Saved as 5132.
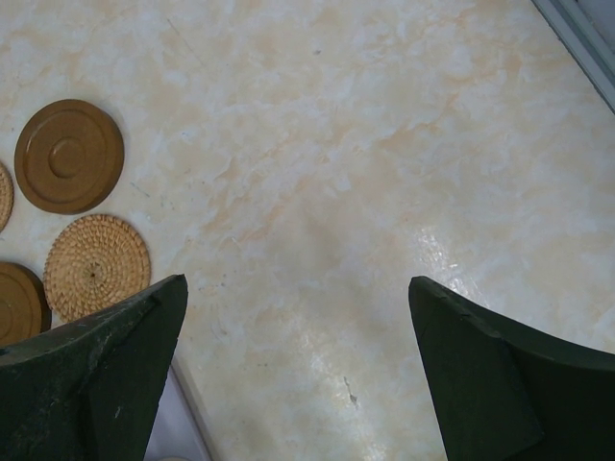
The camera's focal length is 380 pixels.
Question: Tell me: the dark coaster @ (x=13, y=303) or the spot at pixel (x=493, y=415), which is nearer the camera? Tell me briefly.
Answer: the spot at pixel (x=493, y=415)

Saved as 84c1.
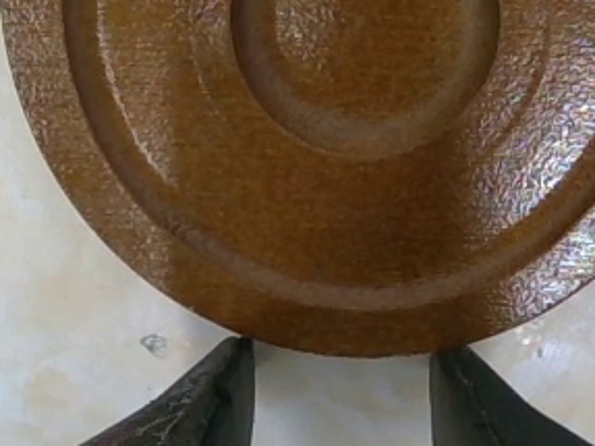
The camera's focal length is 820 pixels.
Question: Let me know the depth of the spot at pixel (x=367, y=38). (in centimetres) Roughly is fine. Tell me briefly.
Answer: Somewhere near 12 centimetres.

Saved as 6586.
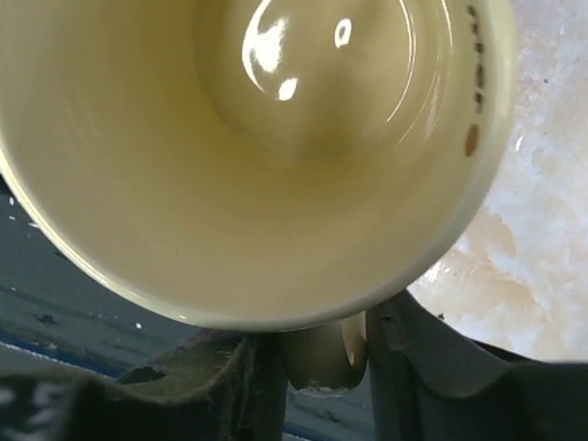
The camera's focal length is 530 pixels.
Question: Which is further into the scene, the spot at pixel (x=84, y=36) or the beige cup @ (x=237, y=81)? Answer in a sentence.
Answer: It's the beige cup @ (x=237, y=81).

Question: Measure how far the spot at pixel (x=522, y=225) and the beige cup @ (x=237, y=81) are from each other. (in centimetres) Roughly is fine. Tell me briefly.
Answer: Just about 11 centimetres.

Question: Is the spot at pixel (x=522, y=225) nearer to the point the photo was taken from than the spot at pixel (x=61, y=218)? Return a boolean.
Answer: False

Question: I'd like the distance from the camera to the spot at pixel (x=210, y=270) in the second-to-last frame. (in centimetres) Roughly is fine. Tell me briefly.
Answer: About 14 centimetres.

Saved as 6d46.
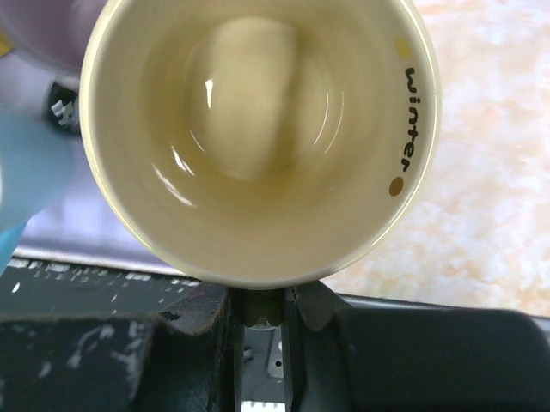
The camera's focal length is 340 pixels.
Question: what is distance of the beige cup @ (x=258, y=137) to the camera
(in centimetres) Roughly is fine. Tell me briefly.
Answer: 14 centimetres.

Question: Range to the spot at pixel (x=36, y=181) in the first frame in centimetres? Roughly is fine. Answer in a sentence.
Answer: The depth is 35 centimetres.

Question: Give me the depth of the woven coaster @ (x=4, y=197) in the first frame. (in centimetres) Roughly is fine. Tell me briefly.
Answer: 36 centimetres.

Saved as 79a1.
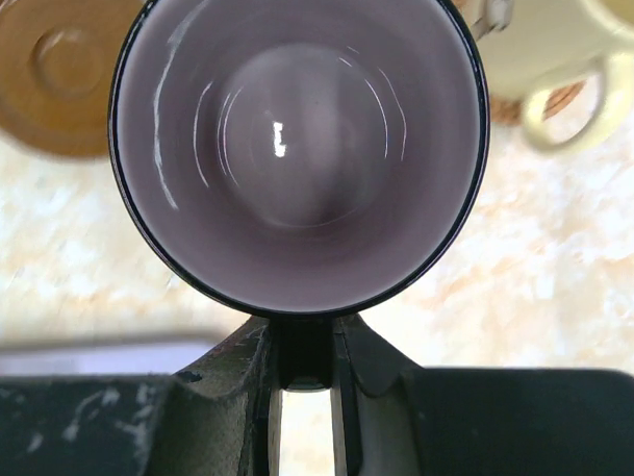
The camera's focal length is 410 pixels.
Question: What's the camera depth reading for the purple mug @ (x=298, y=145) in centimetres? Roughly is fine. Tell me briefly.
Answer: Looks like 13 centimetres.

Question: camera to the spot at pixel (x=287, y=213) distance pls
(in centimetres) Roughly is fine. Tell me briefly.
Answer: Maybe 13 centimetres.

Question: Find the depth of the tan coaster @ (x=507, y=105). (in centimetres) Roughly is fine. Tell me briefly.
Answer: Estimated at 26 centimetres.

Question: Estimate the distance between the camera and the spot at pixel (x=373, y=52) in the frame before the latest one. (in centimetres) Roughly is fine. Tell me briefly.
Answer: Roughly 10 centimetres.

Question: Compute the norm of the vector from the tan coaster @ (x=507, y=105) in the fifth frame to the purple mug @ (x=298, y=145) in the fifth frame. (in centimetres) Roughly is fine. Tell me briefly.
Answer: About 19 centimetres, straight-line.

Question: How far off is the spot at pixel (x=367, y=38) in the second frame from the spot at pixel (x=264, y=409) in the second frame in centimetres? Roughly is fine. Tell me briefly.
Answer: About 7 centimetres.

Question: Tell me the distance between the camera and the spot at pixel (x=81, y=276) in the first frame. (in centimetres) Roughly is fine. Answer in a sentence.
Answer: Its depth is about 34 centimetres.

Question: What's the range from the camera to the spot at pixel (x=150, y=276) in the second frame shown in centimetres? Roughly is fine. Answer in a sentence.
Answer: I'd estimate 14 centimetres.

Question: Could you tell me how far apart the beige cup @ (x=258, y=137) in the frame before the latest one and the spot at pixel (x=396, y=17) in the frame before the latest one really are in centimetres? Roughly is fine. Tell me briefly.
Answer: Looks like 7 centimetres.

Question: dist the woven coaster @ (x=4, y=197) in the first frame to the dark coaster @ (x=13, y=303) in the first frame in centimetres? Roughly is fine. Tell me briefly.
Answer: Looks like 10 centimetres.

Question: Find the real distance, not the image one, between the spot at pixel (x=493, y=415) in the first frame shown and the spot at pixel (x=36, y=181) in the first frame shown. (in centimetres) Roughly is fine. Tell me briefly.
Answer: Estimated: 41 centimetres.

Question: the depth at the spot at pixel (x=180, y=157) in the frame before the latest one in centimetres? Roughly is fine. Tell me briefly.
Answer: Roughly 13 centimetres.

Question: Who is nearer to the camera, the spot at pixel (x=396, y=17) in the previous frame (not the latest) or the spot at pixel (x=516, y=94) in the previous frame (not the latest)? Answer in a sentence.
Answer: It looks like the spot at pixel (x=396, y=17) in the previous frame (not the latest) is nearer.

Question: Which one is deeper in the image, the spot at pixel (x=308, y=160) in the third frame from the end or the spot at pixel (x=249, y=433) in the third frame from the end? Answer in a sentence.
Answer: The spot at pixel (x=308, y=160) in the third frame from the end is the more distant one.

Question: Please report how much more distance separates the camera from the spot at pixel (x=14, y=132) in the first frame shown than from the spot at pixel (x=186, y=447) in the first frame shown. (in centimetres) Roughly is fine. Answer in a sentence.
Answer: I'd say 6 centimetres.

